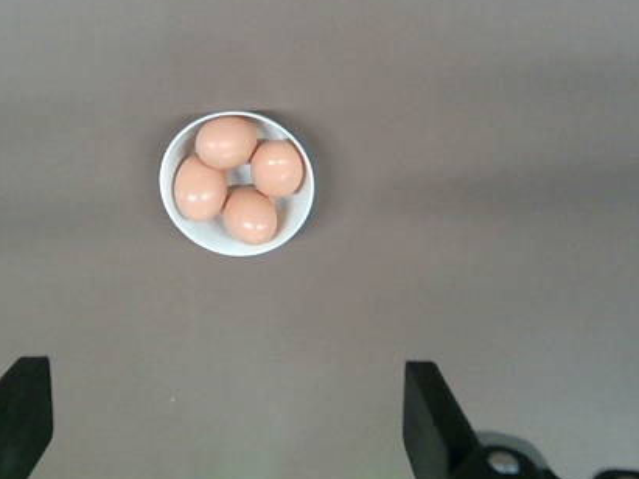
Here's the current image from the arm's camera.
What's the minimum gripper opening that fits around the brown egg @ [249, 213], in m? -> 0.040 m
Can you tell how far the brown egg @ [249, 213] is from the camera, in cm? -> 46.7 cm
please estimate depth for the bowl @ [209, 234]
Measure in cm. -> 48.4 cm
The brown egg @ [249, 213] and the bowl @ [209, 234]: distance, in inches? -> 1.6 in
